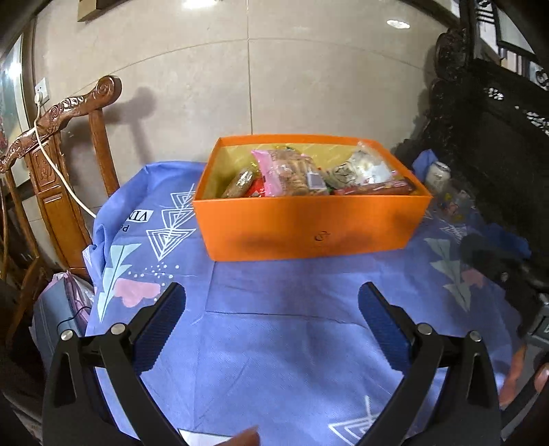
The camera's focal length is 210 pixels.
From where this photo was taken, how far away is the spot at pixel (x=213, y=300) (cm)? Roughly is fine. 27 cm
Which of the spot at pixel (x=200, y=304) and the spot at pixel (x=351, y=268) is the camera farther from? the spot at pixel (x=351, y=268)
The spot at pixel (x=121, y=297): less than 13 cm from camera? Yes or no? no
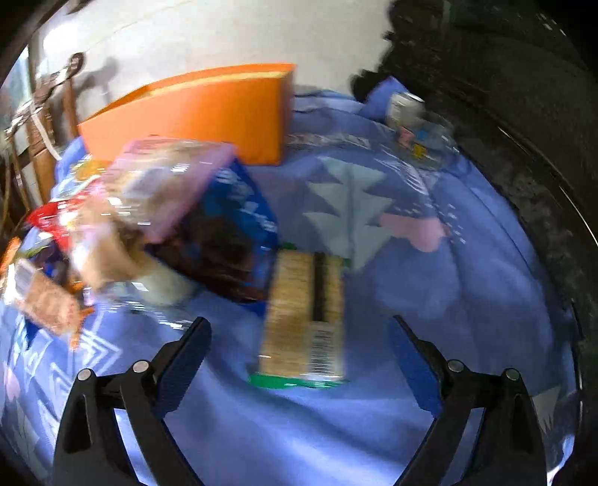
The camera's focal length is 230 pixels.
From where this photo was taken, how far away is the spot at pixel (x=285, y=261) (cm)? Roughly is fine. 17 cm
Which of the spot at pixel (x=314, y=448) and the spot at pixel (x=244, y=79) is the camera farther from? the spot at pixel (x=244, y=79)
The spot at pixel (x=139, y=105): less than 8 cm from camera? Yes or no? no
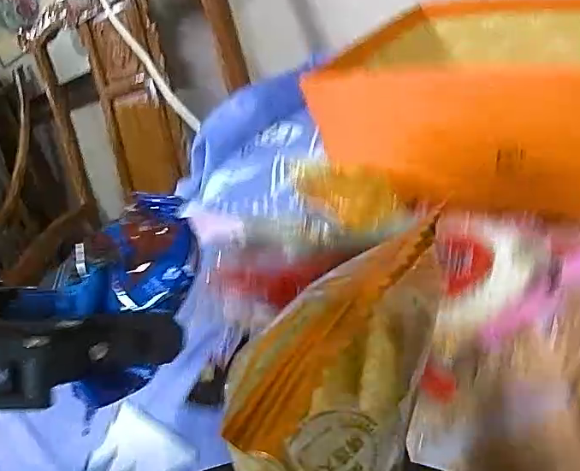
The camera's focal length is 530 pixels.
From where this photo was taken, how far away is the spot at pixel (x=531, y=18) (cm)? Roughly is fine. 44 cm
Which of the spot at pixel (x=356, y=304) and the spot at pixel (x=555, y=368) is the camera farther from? the spot at pixel (x=555, y=368)
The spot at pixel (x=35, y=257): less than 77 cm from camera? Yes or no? no
